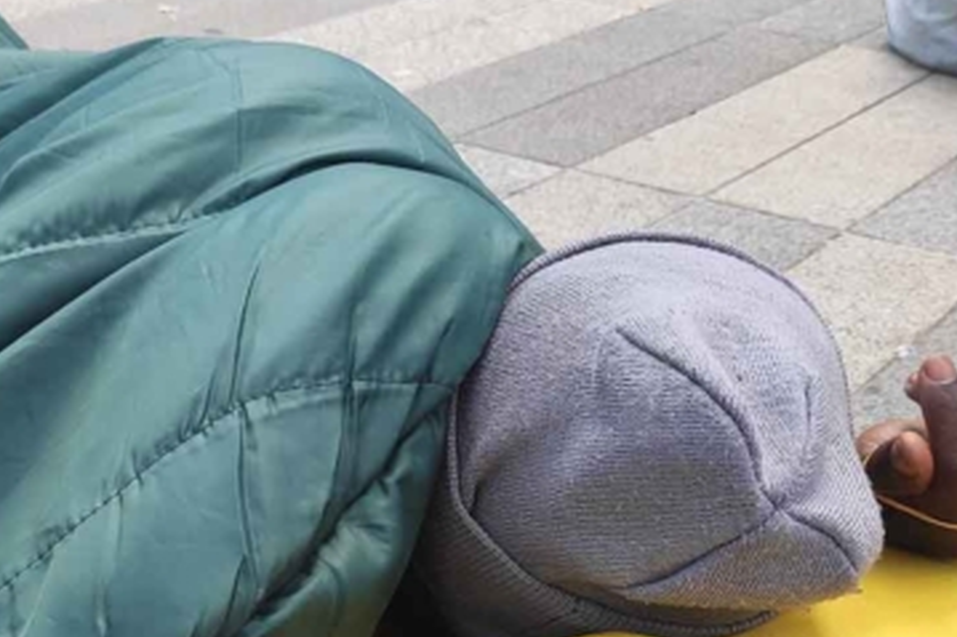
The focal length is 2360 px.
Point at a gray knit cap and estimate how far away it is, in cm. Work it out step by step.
Position in the image: (646, 454)
Opposite edges: (417, 561), (838, 363)
Size in pixels = sqrt((838 - 417)^2 + (561 - 363)^2) = 465 px
Physical size ≈ 21.2 cm
Depth = focal length * physical size / size in pixels = 2360 * 21.2 / 465 = 107.6 cm
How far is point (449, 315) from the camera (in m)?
1.119
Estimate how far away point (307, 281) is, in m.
1.108
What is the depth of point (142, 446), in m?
1.075
